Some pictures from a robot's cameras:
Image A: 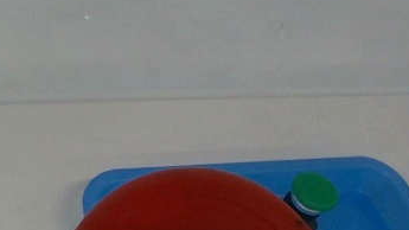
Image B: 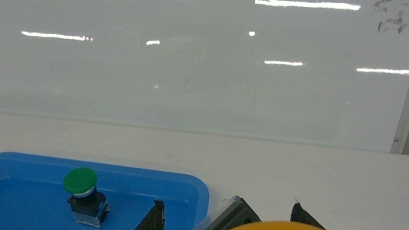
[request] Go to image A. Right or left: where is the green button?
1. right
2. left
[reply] 1
